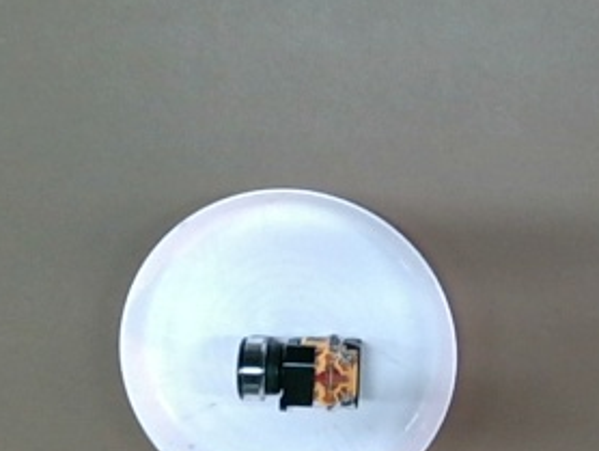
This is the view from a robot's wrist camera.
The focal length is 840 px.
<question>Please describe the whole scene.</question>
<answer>A round, pale plate sits on a plain brownish-grey surface, with its bottom edge cut off by the frame. On it lies a small part that looks like a push-button switch, with a black and silver end on the left and an orange body on the right.</answer>
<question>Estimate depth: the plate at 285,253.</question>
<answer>466 mm.</answer>
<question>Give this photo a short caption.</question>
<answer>Small switch-like part on a round plate</answer>
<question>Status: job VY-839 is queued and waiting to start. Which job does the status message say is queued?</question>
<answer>The queued job is VY-839.</answer>
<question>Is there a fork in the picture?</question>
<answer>No, there isn't.</answer>
